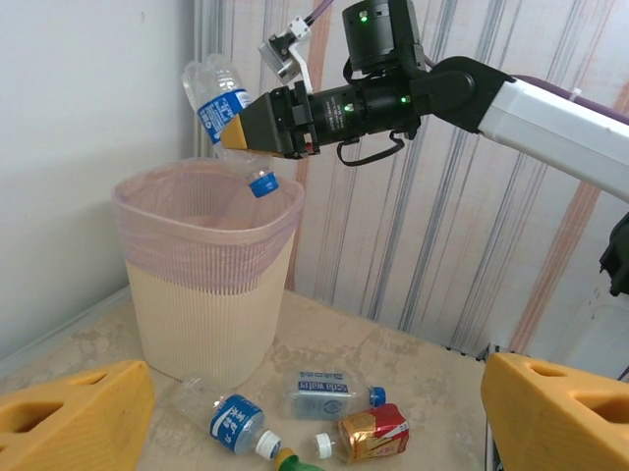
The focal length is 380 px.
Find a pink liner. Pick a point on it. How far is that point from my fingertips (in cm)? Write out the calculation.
Where the fingertips would meet: at (313, 372), depth ≈ 9.4 cm
Pink liner: at (197, 255), depth ≈ 48.7 cm
Ahead = object depth − fingertip depth = 48.7 − 9.4 = 39.3 cm
Right of the fingertips ≈ -14.5 cm
Down from the fingertips ≈ -0.6 cm
Distance = √(ahead² + right² + down²) = √(39.3² + (-14.5)² + (-0.6)²) = 41.9 cm
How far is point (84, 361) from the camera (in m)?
0.630
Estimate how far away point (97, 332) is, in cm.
69.3
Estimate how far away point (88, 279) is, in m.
0.802
